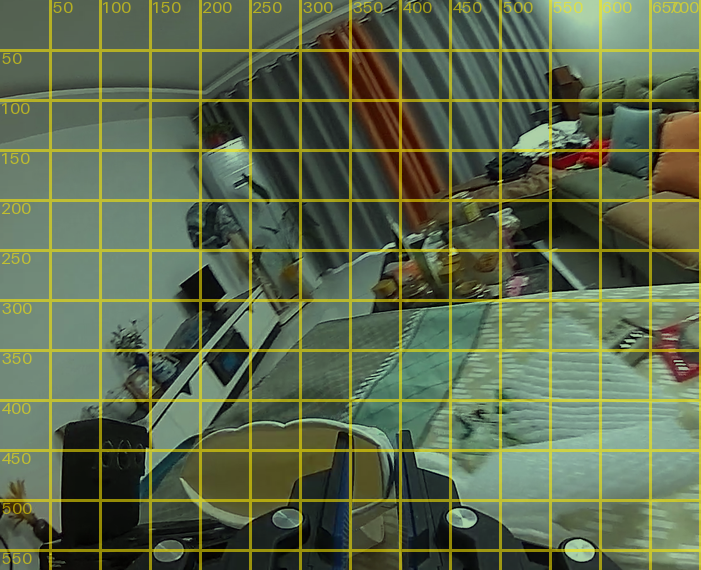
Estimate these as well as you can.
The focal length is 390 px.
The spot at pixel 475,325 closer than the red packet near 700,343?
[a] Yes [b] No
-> b
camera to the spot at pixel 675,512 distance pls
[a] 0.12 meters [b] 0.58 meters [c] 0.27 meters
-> a
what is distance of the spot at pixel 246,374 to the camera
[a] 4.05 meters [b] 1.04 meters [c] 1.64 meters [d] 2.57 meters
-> d
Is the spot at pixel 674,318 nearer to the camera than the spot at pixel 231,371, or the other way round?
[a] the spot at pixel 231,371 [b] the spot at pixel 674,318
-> b
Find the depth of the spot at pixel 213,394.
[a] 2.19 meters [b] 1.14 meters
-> a
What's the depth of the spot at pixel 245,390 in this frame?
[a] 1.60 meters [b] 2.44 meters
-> b
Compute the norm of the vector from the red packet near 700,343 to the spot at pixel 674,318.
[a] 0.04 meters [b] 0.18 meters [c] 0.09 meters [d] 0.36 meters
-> a
